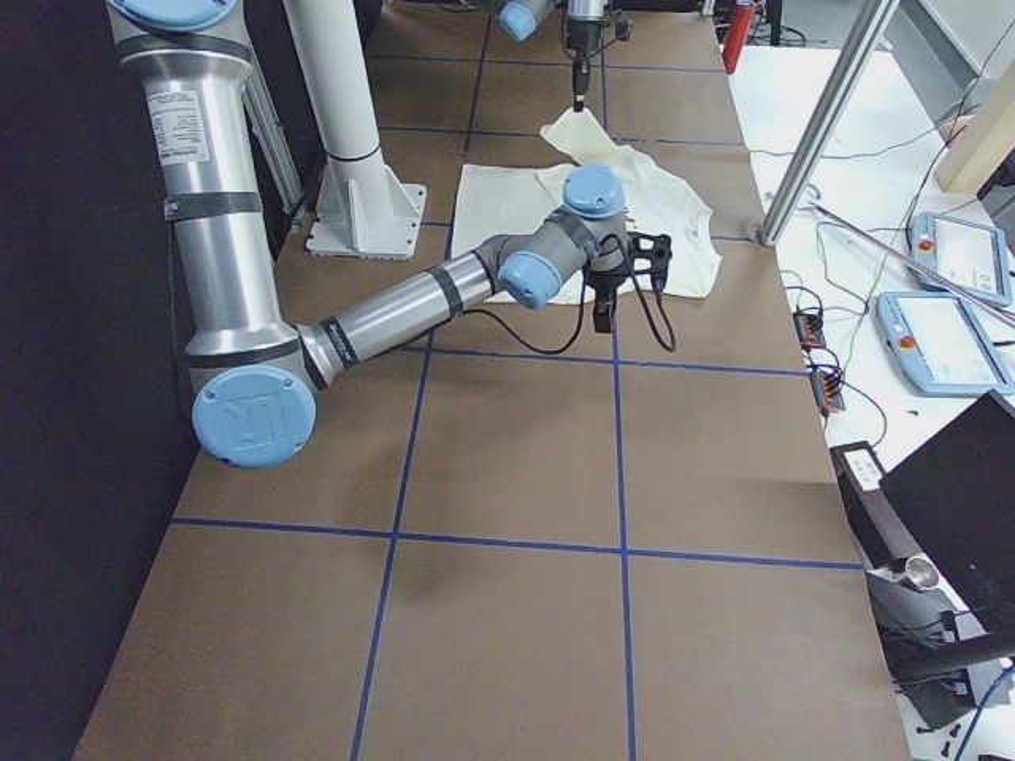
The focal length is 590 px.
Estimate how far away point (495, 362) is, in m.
1.229
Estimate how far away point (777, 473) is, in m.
1.088
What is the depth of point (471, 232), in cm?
145.2
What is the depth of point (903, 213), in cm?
165.0
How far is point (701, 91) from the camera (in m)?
1.854
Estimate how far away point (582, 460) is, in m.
1.104
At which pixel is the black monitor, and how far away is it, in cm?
(957, 490), 86.2 cm
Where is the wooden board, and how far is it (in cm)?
(984, 141), 159.4 cm
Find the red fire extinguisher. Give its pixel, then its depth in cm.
(741, 22), 196.2 cm
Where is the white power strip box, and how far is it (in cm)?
(861, 463), 113.9 cm
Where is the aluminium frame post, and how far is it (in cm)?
(873, 24), 101.4 cm
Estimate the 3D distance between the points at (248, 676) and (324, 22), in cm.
109.7
